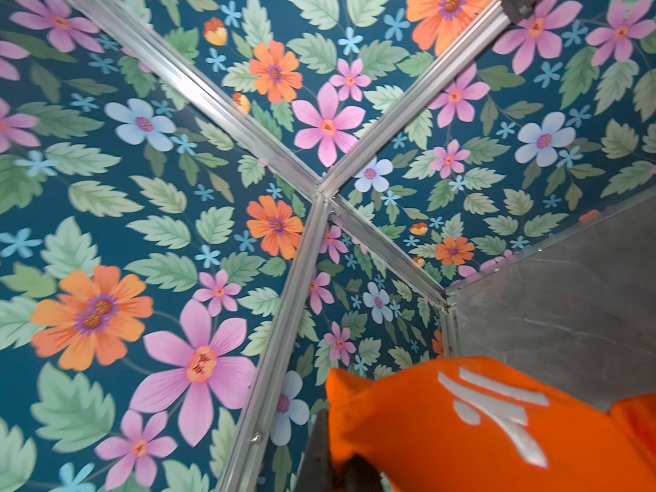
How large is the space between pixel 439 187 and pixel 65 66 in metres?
0.610

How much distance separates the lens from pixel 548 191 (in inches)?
21.70

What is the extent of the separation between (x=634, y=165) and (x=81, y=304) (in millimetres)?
815

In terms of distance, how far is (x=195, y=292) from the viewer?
0.394 meters

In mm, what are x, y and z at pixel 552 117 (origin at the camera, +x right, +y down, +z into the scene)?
(365, -194, 476)

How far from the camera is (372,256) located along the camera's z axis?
27.39 inches

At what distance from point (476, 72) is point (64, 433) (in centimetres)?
63.8

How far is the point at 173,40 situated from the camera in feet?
1.673

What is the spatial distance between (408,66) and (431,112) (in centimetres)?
8.0

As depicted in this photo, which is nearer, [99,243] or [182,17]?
[99,243]

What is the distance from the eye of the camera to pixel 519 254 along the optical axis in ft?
2.093

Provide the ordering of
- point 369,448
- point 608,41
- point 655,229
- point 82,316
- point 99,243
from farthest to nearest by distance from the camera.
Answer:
point 655,229
point 608,41
point 99,243
point 82,316
point 369,448

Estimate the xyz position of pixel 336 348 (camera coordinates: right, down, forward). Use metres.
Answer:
(0.014, 0.164, 0.503)

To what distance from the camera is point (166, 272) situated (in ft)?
1.256

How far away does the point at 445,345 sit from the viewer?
704 millimetres

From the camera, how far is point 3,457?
0.784ft

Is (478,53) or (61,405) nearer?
(61,405)
